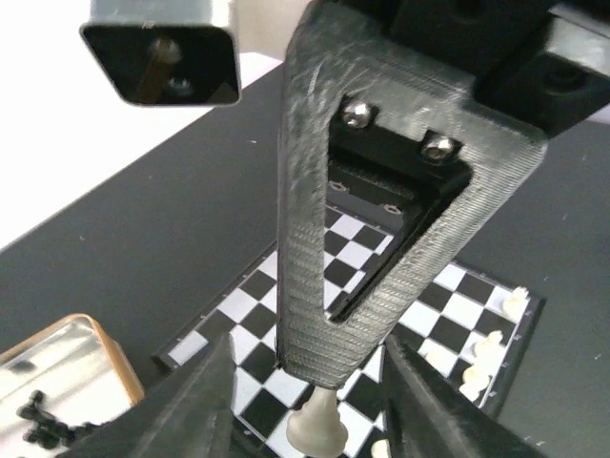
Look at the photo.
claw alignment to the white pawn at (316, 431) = Right by 0.2 centimetres and down by 0.8 centimetres.
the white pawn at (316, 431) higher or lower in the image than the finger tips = Lower.
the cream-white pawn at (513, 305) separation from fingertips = 34.0 centimetres.
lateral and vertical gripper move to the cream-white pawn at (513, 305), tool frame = Right by 20.0 centimetres and down by 15.2 centimetres.
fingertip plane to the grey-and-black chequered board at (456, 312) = 22.7 centimetres.
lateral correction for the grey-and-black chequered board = Right.
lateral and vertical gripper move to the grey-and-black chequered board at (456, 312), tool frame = Right by 14.3 centimetres and down by 15.9 centimetres.
